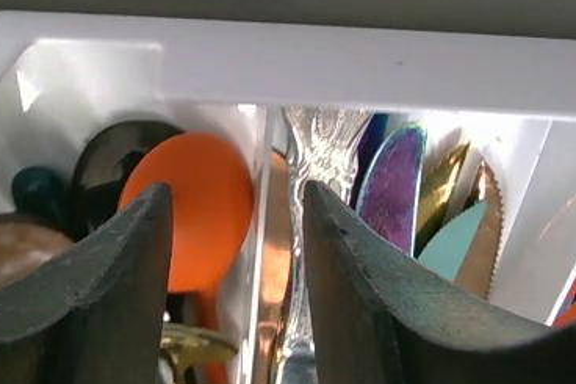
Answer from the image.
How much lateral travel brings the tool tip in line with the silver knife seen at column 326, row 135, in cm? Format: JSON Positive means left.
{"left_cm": -2.3}
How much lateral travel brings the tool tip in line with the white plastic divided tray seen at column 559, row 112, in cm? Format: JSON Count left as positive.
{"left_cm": -6.6}
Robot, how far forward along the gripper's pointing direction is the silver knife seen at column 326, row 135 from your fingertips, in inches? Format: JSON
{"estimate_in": 0.7}
